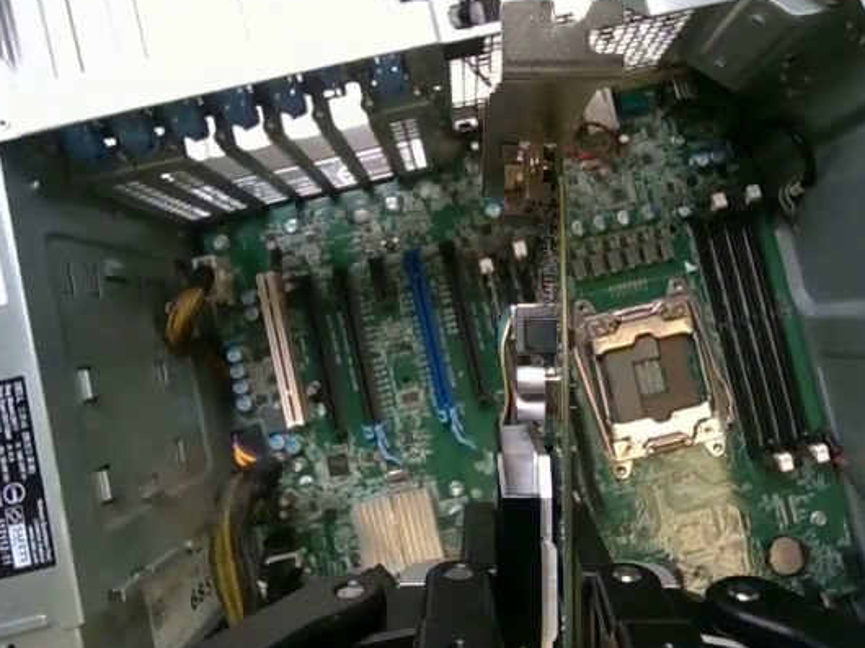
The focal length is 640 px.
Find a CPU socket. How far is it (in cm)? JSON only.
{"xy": [650, 374], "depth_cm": 36.3}
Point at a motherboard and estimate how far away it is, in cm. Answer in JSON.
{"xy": [359, 301], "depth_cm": 36.7}
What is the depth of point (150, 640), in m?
0.248
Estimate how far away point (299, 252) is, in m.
0.370
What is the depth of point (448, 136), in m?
0.352
